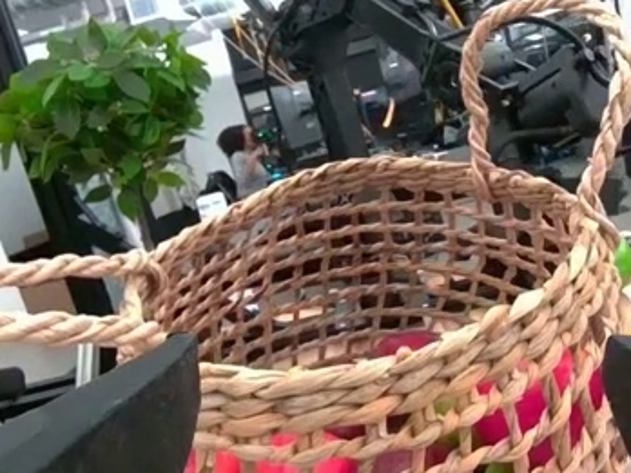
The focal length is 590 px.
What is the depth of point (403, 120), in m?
1.50
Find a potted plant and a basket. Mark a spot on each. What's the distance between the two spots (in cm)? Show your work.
Potted plant: pixel (97, 115), depth ≈ 56.6 cm
Basket: pixel (390, 243), depth ≈ 48.2 cm
Gap across the image ≈ 30.8 cm
Depth gap = 56.6 − 48.2 = 8.4 cm
Total distance = √(gap across the image² + depth gap²) = √(30.8² + 8.4²) = 31.9 cm
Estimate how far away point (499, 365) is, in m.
0.21
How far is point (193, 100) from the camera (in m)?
0.61
